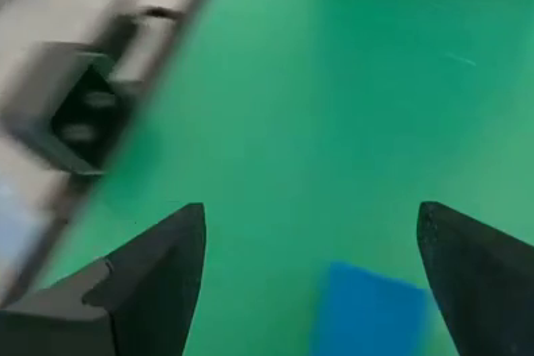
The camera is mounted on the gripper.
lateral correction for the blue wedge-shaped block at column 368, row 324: right
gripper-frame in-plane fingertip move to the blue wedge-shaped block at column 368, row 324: right 1.0 inches / down 2.3 inches
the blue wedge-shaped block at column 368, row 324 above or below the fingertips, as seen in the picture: below
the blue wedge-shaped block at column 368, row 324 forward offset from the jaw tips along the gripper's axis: 1.0 inches
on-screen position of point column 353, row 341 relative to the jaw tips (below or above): below
